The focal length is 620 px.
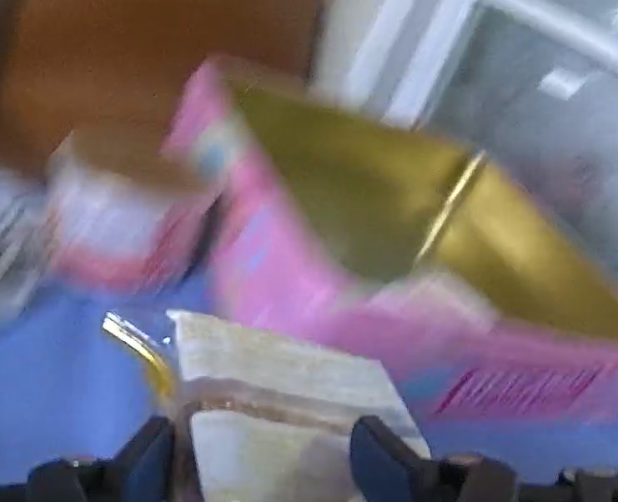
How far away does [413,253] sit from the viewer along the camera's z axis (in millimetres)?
530

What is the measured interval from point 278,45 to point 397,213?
19.9 cm

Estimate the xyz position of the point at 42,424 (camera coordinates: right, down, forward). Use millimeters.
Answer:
(-94, 61, 199)

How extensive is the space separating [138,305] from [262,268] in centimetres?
6.5

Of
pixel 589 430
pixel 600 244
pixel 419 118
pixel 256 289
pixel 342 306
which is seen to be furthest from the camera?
pixel 419 118

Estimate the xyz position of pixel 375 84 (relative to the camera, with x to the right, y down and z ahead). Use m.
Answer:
(0.080, -0.197, 0.717)

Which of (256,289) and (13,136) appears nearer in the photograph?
(256,289)

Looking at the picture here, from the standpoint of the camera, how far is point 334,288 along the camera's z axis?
0.757 feet

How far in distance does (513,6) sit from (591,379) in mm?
438

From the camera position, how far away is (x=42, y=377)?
8.60 inches

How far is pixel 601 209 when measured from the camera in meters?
0.55

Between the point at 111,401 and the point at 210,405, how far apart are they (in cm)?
10.3

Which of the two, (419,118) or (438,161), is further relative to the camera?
(419,118)

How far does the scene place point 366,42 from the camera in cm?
70.9

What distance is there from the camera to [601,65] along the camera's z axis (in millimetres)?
534

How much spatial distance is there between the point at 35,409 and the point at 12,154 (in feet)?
0.79

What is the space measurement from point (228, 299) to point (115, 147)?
10.2cm

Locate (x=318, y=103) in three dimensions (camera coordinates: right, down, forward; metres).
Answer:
(0.008, -0.122, 0.508)

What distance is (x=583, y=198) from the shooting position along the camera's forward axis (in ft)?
1.83

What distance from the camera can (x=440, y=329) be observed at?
25.0 cm

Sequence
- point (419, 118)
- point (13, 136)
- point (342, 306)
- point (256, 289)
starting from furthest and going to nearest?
point (419, 118)
point (13, 136)
point (256, 289)
point (342, 306)

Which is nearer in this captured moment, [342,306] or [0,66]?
[342,306]

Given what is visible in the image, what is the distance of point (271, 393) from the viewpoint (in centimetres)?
14.6
